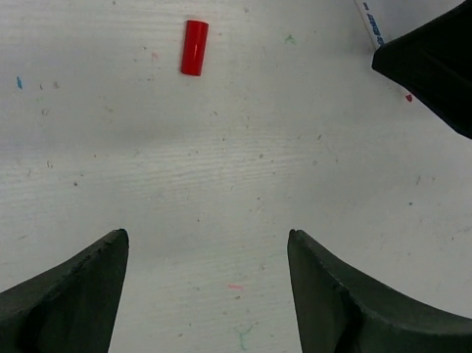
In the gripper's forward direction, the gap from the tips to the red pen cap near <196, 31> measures 4.8 inches.
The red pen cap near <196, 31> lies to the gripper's left.
